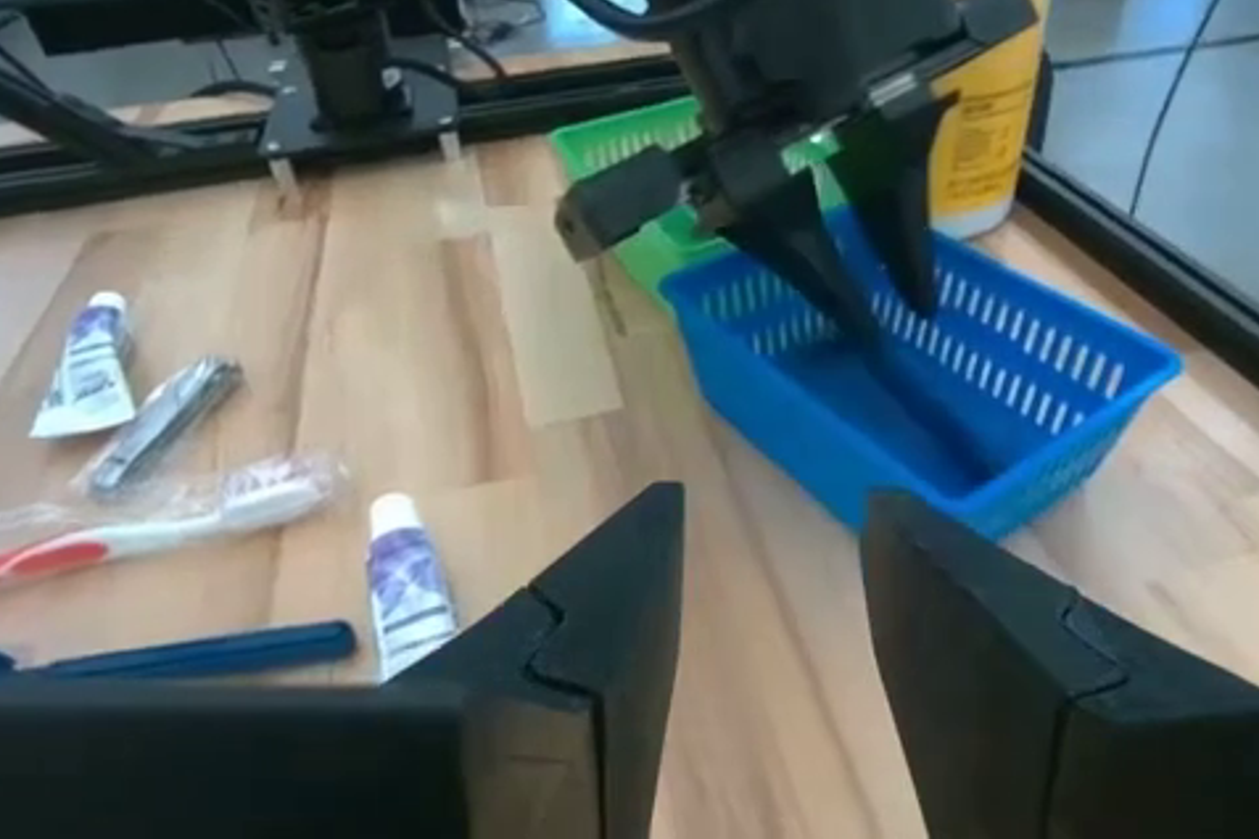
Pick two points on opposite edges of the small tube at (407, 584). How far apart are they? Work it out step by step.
Actual span ≈ 2.4 cm
Opposite edges: (369, 590), (445, 580)
Span in pixels = sqrt((445 - 369)^2 + (590 - 580)^2) = 77 px
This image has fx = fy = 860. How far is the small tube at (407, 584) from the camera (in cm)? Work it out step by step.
Distance = focal length * actual span / span in pixels = 860 * 2.4 / 77 = 26.8 cm
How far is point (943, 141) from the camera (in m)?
0.415
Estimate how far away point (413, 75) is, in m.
0.612
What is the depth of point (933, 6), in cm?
23.7
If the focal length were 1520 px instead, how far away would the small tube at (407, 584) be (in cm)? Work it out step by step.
Distance = focal length * actual span / span in pixels = 1520 * 2.4 / 77 = 47.4 cm
